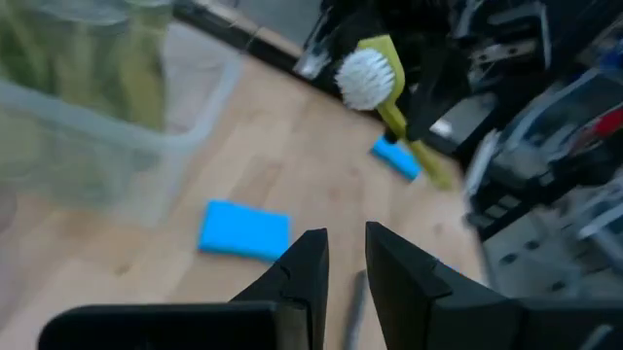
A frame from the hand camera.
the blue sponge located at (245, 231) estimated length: 9.9 cm
